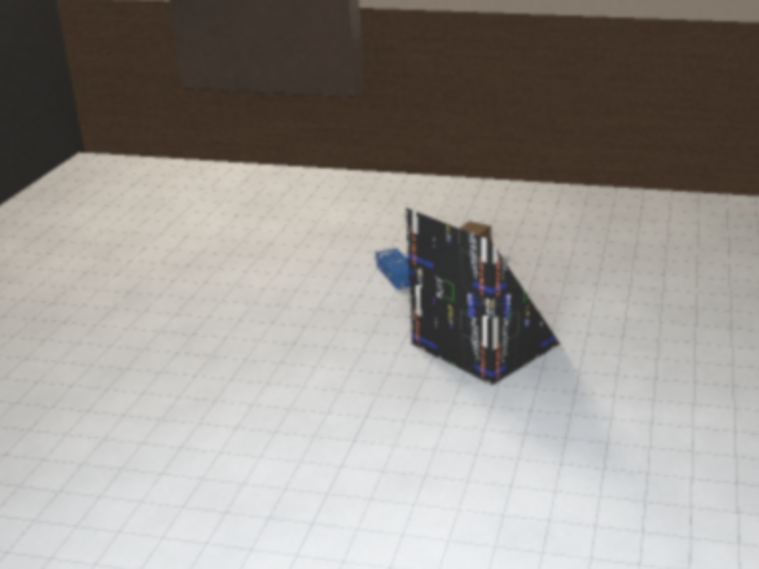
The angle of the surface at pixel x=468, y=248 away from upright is 0°.
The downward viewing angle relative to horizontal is 28°.
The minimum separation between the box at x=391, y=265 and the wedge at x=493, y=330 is 7 cm.
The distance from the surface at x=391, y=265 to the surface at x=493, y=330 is 19 cm.
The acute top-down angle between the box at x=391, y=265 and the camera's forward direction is 19°.
